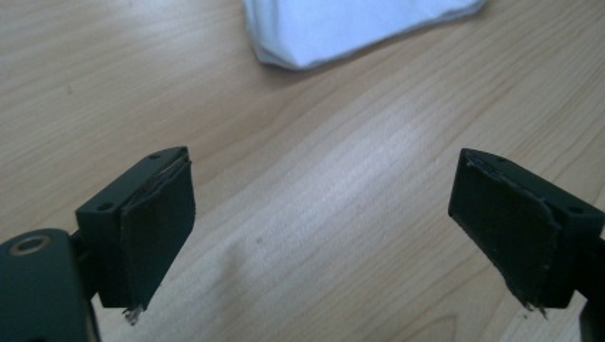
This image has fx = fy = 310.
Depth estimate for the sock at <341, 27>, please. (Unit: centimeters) 19.2 cm
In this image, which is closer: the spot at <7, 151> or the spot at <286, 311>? the spot at <286, 311>
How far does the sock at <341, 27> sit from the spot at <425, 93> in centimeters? 6.6 cm
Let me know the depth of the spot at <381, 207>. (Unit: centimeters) 14.7 cm
